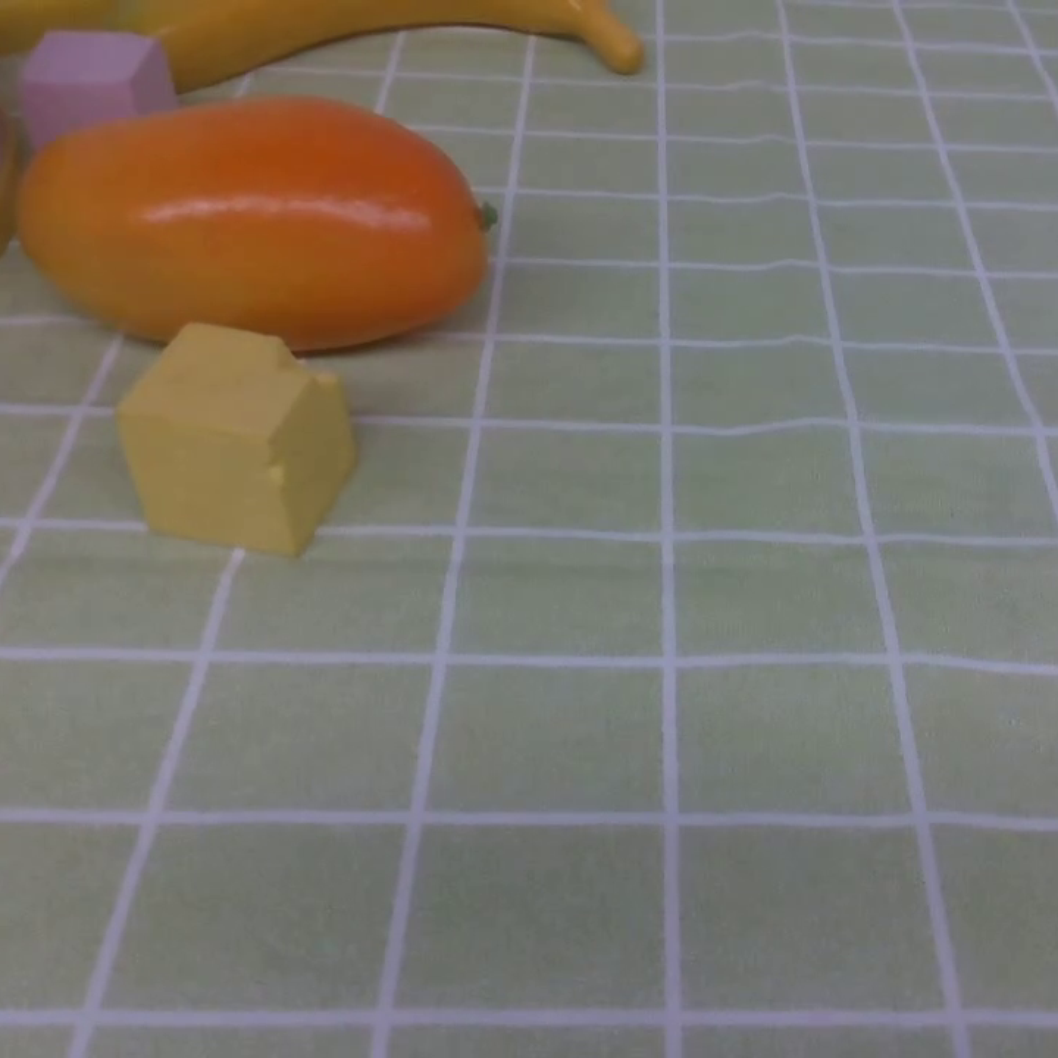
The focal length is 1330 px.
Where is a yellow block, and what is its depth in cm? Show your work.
Location: (234, 441)
Edges: (116, 418), (358, 459)
Size in the image = √((358 − 116)² + (459 − 418)²) = 245 px
Physical size ≈ 5.5 cm
Distance = focal length × physical size ÷ size in the image = 1330 × 5.5 ÷ 245 = 29.9 cm
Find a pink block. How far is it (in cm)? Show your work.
Location: (90, 81)
Edges: (19, 98), (166, 54)
Size in the image = √((166 − 19)² + (98 − 54)²) = 153 px
Physical size ≈ 4.4 cm
Distance = focal length × physical size ÷ size in the image = 1330 × 4.4 ÷ 153 = 38.2 cm
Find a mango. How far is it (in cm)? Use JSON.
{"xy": [257, 219], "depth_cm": 32.7}
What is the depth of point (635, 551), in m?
0.313
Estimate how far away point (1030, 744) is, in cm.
27.9
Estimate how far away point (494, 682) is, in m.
0.284
